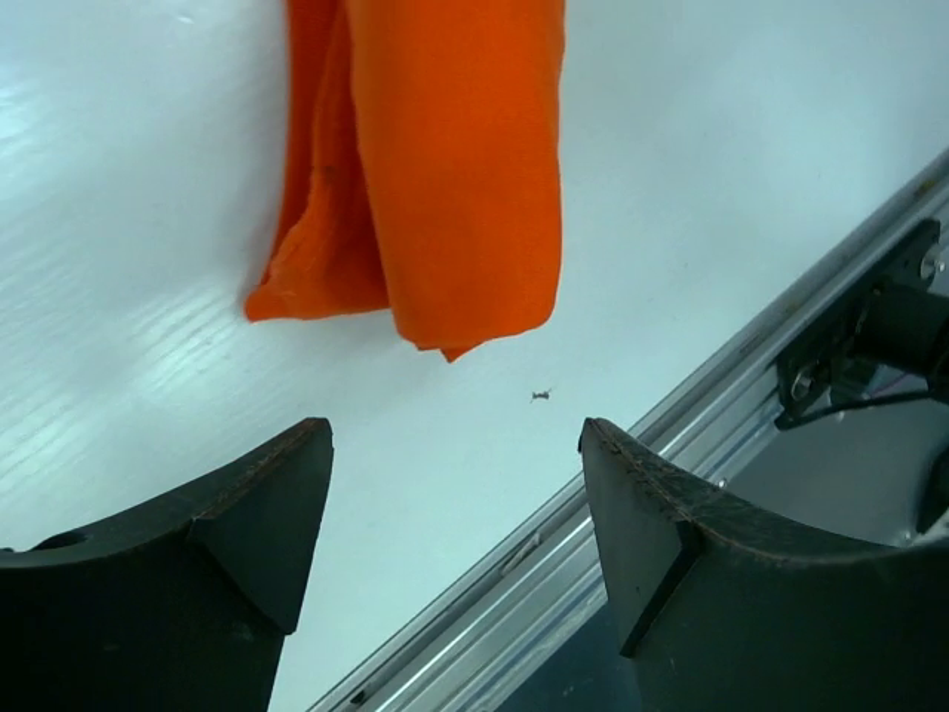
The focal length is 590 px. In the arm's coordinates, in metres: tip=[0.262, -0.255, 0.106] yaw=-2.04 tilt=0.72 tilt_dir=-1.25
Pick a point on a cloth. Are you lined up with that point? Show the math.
Cloth: pixel (420, 211)
Where the gripper would land if lowered vertically: (337, 322)
Offset right in the picture ≈ 0.016 m
Offset up in the picture ≈ 0.045 m
Picture right, in the arm's axes = (cos(yaw), sin(yaw)) = (cos(-2.04), sin(-2.04)) = (-0.452, -0.892)
Picture up, in the arm's axes = (-sin(yaw), cos(yaw)) = (0.892, -0.452)
Move = offset right × picture right + offset up × picture up = 0.016 × (-0.452, -0.892) + 0.045 × (0.892, -0.452) = (0.033, -0.035) m
New position = tip + move = (0.262, -0.255) + (0.033, -0.035) = (0.295, -0.290) m
Length of the move = √(0.033² + (-0.035)²) = 0.048 m
Lined up (within 0.02 m)? 0.048 ≥ 0.02, so no
